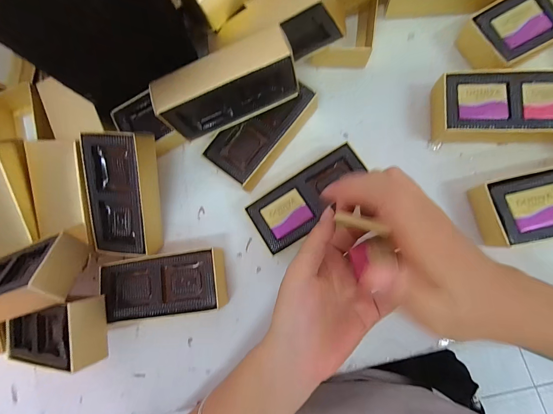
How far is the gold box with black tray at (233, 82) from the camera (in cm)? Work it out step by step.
Endpoints: (155, 115), (292, 52)
Actual size ~ 13.1 cm
Size in pixels = sqrt((292 - 155)**2 + (115 - 52)**2) = 151 px
Focal length ~ 280 px
Depth = focal length * actual size / size in pixels = 280 * 13.1 / 151 = 24.3 cm
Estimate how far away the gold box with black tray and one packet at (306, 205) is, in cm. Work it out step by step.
Endpoints: (258, 232), (363, 164)
Actual size ~ 12.0 cm
Size in pixels = sqrt((363 - 258)**2 + (232 - 164)**2) = 125 px
Depth = focal length * actual size / size in pixels = 280 * 12.0 / 125 = 26.9 cm
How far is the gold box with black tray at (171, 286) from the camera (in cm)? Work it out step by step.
Endpoints: (100, 294), (225, 276)
Actual size ~ 12.3 cm
Size in pixels = sqrt((225 - 100)**2 + (294 - 276)**2) = 126 px
Depth = focal length * actual size / size in pixels = 280 * 12.3 / 126 = 27.3 cm
